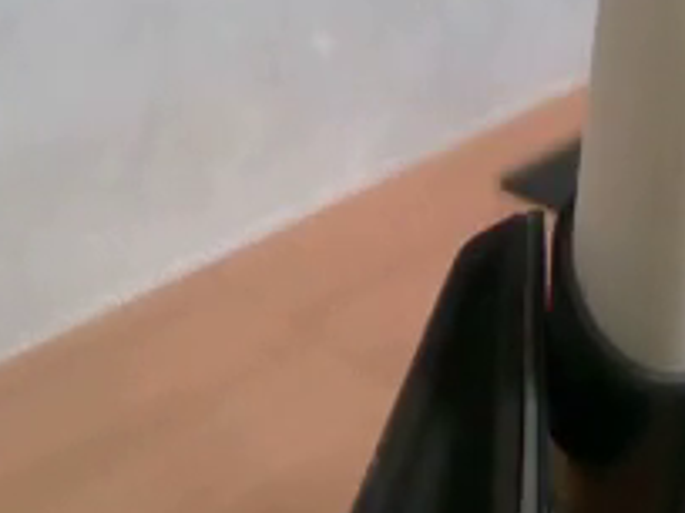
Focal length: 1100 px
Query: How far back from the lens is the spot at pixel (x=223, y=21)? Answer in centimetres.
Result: Around 60.0cm
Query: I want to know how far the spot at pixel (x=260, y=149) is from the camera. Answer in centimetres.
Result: Around 65.1cm
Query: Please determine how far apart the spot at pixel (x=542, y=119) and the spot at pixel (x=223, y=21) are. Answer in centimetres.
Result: Around 27.0cm
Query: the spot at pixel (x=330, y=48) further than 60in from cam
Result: No
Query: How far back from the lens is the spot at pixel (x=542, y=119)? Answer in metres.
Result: Around 0.778m
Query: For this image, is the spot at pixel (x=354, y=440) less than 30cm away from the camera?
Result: No
